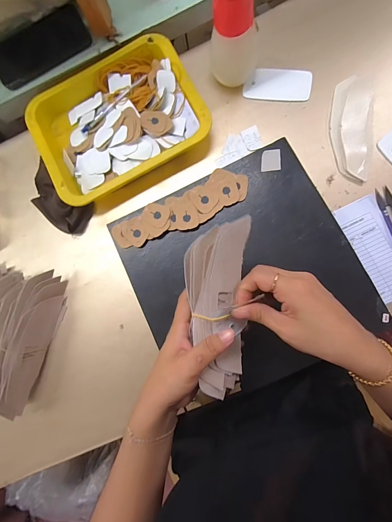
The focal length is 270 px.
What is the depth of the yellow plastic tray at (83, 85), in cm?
43.0
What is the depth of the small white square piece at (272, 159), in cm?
40.3
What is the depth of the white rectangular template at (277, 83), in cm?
43.5
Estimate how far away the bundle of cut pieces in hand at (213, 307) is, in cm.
30.2
